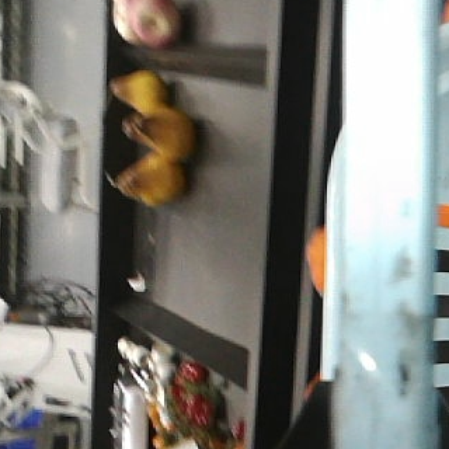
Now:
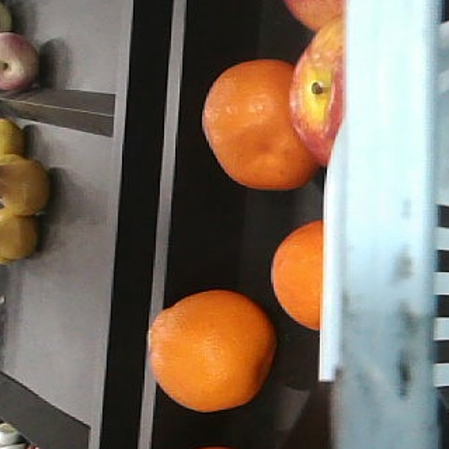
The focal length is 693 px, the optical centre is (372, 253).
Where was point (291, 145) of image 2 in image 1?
hidden
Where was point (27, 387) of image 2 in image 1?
[177, 314]
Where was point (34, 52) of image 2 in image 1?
[177, 9]
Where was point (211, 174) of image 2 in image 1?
hidden
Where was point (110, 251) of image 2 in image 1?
[267, 188]
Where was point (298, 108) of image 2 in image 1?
hidden
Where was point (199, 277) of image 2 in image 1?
hidden
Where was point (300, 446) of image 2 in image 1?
on the gripper
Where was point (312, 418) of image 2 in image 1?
on the gripper
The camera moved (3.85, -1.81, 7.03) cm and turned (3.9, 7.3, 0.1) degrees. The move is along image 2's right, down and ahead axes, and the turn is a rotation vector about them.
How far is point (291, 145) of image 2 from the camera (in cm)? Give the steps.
Match in image 1: hidden, so can't triangulate
Depth by eye ≈ 46.6 cm
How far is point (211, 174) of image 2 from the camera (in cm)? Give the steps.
Match in image 1: hidden, so can't triangulate
Depth by eye ≈ 57.6 cm
